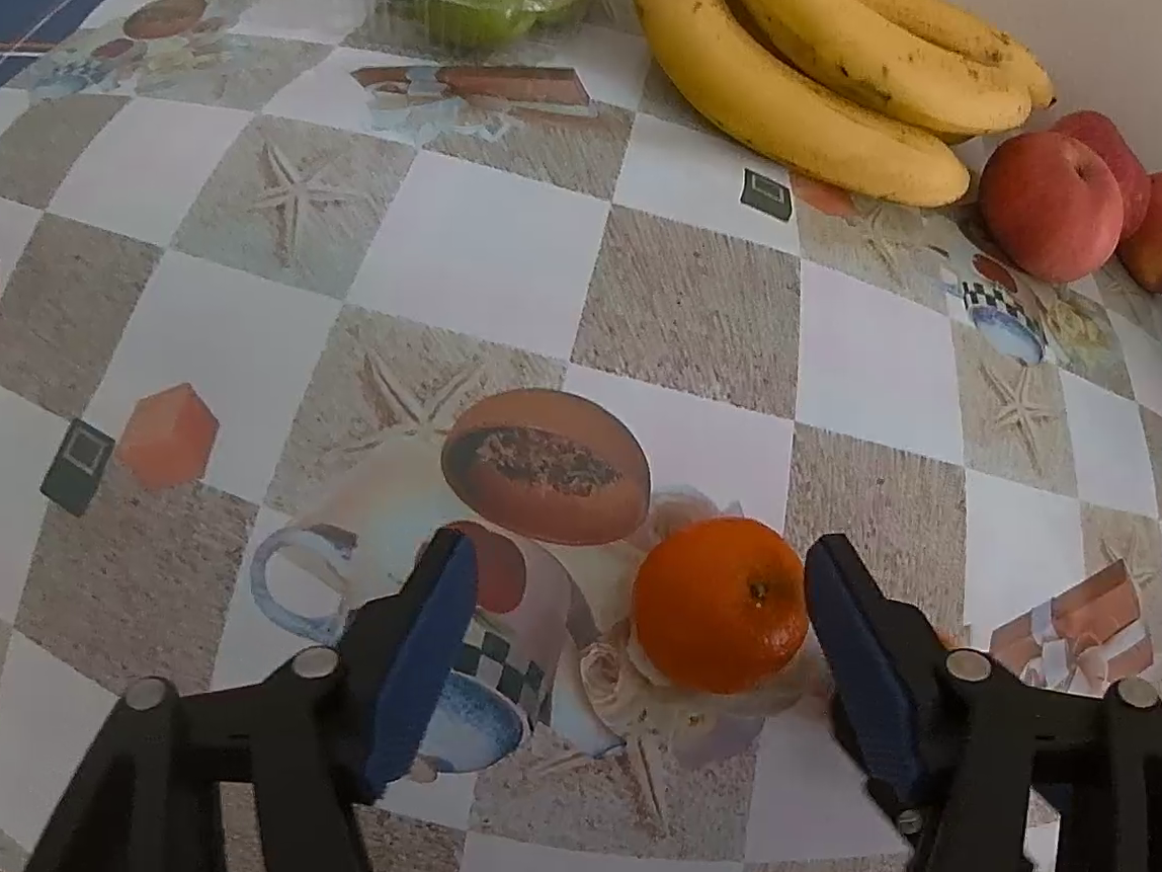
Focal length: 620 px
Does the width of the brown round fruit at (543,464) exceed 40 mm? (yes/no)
yes
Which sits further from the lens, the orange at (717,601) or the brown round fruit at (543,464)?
In this photo, of the brown round fruit at (543,464) and the orange at (717,601), the more distant one is the brown round fruit.
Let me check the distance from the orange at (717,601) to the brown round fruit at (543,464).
The orange at (717,601) and the brown round fruit at (543,464) are 2.3 in apart.
